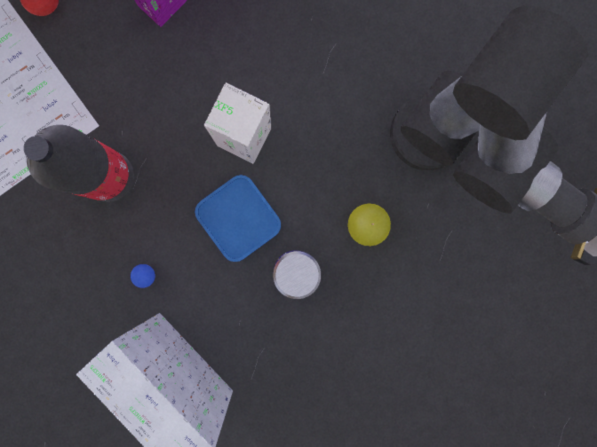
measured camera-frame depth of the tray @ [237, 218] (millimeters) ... 1047
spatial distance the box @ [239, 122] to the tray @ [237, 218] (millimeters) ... 228
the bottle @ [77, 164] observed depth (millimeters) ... 794
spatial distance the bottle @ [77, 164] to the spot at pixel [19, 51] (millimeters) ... 385
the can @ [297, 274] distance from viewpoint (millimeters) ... 941
